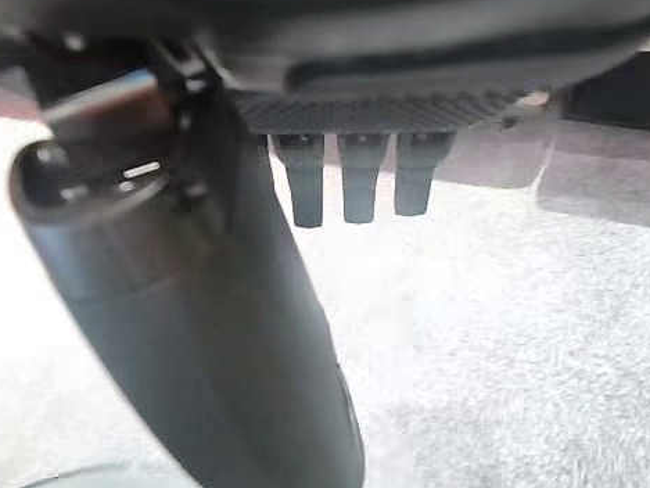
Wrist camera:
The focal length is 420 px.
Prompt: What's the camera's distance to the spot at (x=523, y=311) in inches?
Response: 22.1

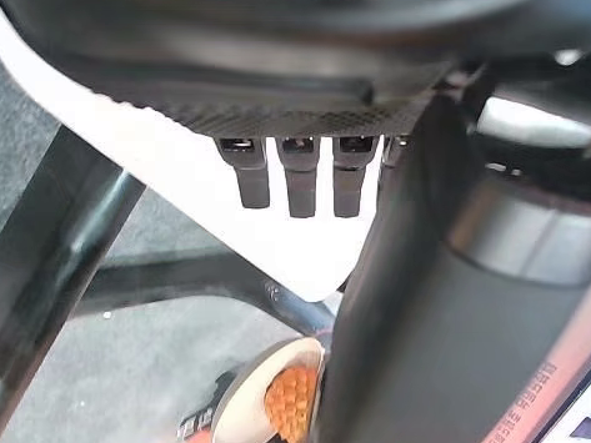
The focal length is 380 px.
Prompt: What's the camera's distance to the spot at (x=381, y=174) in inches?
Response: 5.9

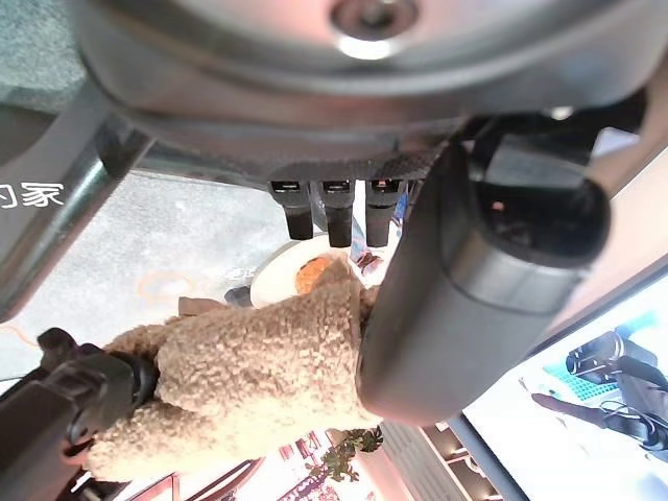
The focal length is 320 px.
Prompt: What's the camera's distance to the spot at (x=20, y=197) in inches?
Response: 9.7

